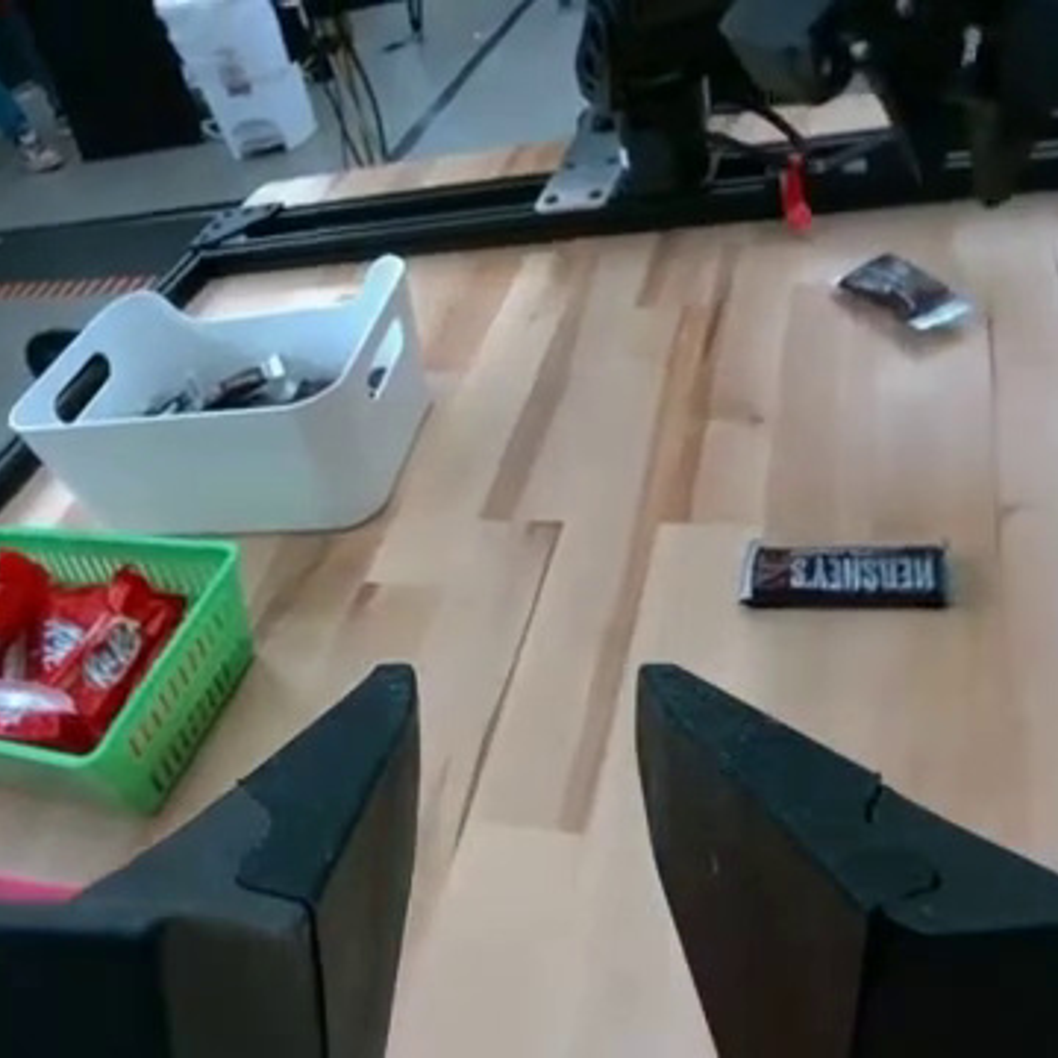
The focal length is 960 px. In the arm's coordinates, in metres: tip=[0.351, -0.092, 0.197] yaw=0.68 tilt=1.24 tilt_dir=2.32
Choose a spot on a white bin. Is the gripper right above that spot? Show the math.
White bin: at (289, 468)
Spot straight below the gripper: below the image
Offset right in the image ≈ -0.117 m
Offset up in the image ≈ 0.295 m
Image right, in the arm's axes = (cos(yaw), sin(yaw)) = (cos(0.68), sin(0.68)) = (0.778, 0.629)
Image up, in the arm's axes = (-sin(yaw), cos(yaw)) = (-0.629, 0.778)
Move = offset right * image right + offset up * image up = -0.117 * (0.778, 0.629) + 0.295 * (-0.629, 0.778) = (-0.277, 0.156) m
Goal = tip + move = (0.351, -0.092) + (-0.277, 0.156) = (0.074, 0.064) m
Distance to move = sqrt((-0.277)^2 + 0.156^2) = 0.318 m
Lined up (within 0.02 m)? 0.318 >= 0.02, so no
